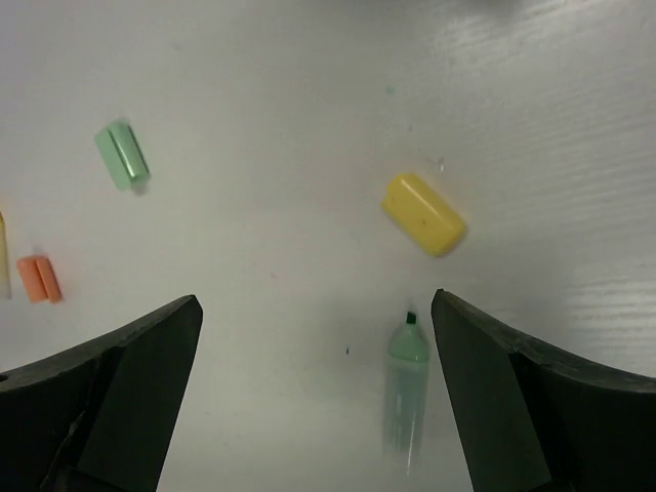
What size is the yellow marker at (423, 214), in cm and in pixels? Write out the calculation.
Actual size: about 4.5 cm
Endpoints: (391, 182), (454, 245)
Size in pixels = sqrt((454 - 391)^2 + (245 - 182)^2) = 89 px
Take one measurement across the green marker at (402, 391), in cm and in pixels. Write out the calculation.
Actual size: about 2.5 cm
Endpoints: (385, 391), (425, 393)
Size in pixels = sqrt((425 - 385)^2 + (393 - 391)^2) = 40 px
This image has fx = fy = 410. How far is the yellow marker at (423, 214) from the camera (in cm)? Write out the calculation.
Distance from the camera = focal length * actual size / size in pixels = 410 * 4.5 / 89 = 20.7 cm
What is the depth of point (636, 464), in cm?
5.5
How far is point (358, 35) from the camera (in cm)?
20.6
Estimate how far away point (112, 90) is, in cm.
27.7
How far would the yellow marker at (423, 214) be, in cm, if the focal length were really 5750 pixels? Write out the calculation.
Distance from the camera = focal length * actual size / size in pixels = 5750 * 4.5 / 89 = 290.7 cm
